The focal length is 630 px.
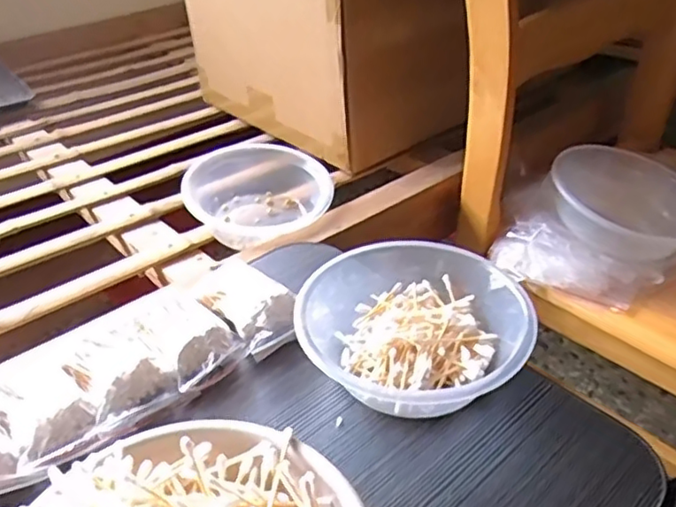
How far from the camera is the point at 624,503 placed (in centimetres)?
39.0

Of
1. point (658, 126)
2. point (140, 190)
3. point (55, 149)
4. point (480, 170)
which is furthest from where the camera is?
point (658, 126)

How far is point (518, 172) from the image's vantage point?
2.770 ft

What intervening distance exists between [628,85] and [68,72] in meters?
1.088

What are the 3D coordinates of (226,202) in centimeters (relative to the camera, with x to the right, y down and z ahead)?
(-14.1, -6.4, 78.8)

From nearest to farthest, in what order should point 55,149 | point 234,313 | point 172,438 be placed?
1. point 172,438
2. point 234,313
3. point 55,149

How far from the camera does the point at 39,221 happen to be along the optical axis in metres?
0.784

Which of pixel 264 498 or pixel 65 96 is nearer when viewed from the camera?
pixel 264 498

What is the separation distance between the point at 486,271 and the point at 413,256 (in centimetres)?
6.0

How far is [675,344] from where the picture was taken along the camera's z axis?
59.8 cm

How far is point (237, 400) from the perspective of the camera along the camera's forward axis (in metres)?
0.471

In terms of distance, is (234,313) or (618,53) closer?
(234,313)

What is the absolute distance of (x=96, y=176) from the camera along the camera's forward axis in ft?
2.829

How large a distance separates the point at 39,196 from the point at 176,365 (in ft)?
1.577

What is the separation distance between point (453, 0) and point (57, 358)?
0.619 meters

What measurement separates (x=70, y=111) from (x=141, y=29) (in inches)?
18.30

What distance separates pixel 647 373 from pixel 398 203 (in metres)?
0.310

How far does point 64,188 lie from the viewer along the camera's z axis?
84.4cm

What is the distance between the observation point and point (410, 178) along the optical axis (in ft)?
2.508

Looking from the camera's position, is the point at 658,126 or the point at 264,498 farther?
the point at 658,126

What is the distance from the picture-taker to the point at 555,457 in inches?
16.53

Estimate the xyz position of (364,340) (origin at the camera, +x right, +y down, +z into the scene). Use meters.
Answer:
(0.021, 0.069, 0.503)

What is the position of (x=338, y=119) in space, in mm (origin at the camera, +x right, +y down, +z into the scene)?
(0, -170, 795)
